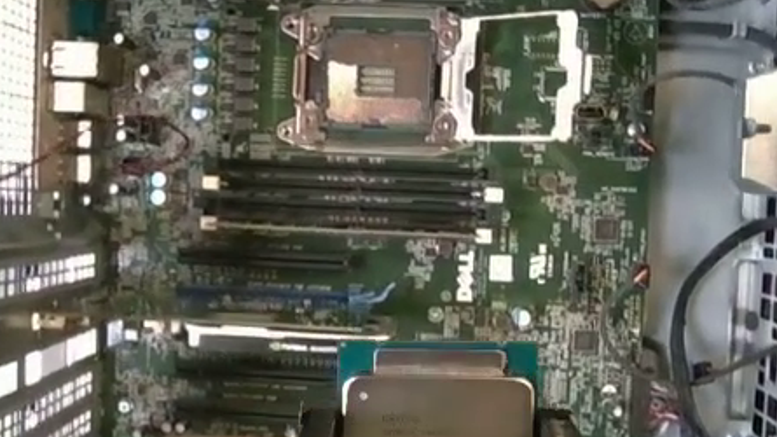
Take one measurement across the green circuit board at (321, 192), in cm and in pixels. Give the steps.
Physical span ≈ 27.9 cm
Edge pixels: (110, 192), (646, 192)
Span in the image = 646 - 110 = 536 px
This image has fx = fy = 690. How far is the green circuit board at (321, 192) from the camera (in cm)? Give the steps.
Depth = focal length · physical span / span in the image = 690 · 27.9 / 536 = 35.9 cm
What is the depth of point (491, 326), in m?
0.363
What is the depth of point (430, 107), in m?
0.357
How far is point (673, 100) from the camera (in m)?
0.370
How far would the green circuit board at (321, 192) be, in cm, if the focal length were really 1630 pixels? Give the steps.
Depth = focal length · physical span / span in the image = 1630 · 27.9 / 536 = 84.8 cm
